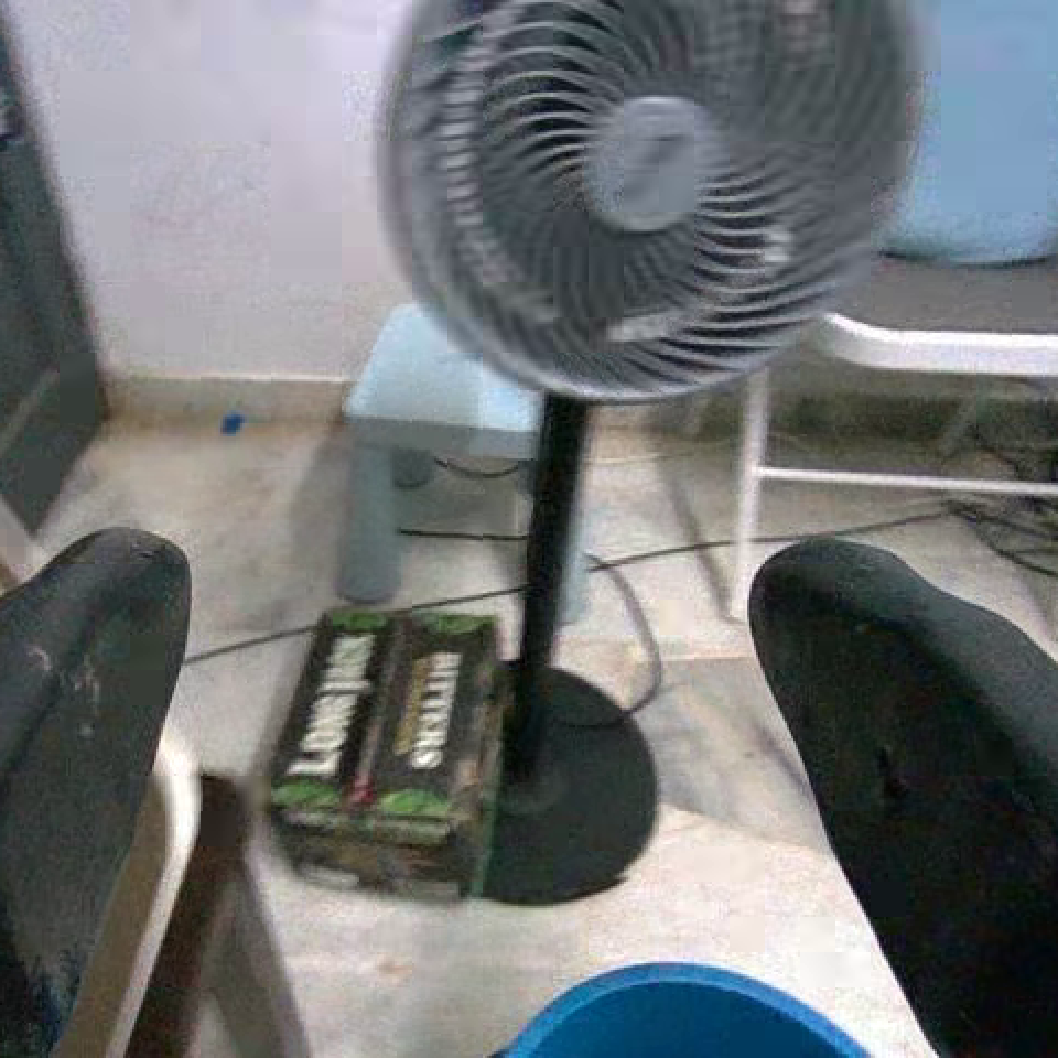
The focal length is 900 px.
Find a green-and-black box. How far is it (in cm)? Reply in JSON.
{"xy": [389, 741], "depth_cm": 78.9}
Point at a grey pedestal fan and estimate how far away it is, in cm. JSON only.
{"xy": [653, 188], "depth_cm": 43.5}
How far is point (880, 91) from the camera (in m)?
0.41
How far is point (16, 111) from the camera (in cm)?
110.3
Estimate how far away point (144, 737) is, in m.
0.09
